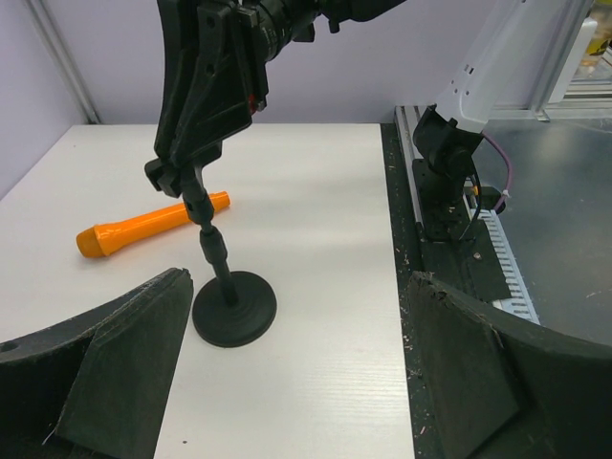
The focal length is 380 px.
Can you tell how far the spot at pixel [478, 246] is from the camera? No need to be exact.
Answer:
About 21 inches
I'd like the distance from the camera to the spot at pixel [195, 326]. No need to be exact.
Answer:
About 18 inches
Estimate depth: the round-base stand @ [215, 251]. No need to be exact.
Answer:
About 15 inches
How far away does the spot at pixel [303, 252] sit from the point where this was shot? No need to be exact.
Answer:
About 22 inches
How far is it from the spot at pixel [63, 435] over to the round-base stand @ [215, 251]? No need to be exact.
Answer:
About 13 inches
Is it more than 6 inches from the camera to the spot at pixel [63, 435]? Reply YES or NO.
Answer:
NO
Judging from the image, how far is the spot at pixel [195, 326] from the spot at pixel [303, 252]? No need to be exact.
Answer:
About 7 inches
